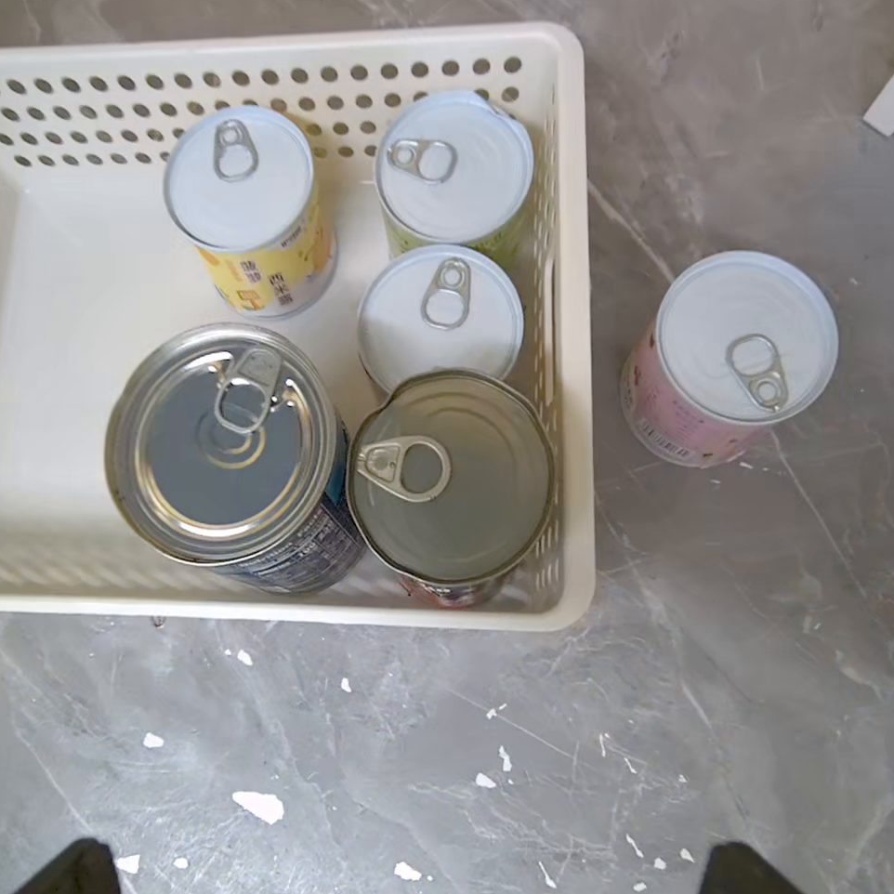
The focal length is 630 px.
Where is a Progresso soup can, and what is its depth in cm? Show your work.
Position in the image: (226, 438)
Edges: (109, 481), (347, 445)
Apparent span = √((347 - 109)² + (481 - 445)²) = 241 px
Real span ≈ 8.8 cm
Distance = focal length × real span / apparent span = 630 × 8.8 / 241 = 23.0 cm
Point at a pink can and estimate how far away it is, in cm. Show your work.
Position in the image: (734, 357)
Edges: (664, 298), (784, 419)
Apparent span = √((784 - 664)² + (419 - 298)²) = 170 px
Real span ≈ 7.0 cm
Distance = focal length × real span / apparent span = 630 × 7.0 / 170 = 25.9 cm
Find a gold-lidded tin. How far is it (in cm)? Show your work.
Position in the image: (449, 477)
Edges: (381, 558), (530, 405)
Apparent span = √((530 - 381)² + (558 - 405)²) = 214 px
Real span ≈ 7.4 cm
Distance = focal length × real span / apparent span = 630 × 7.4 / 214 = 21.8 cm
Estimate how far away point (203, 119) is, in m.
0.312
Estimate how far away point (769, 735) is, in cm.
29.5
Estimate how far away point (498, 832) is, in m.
0.297
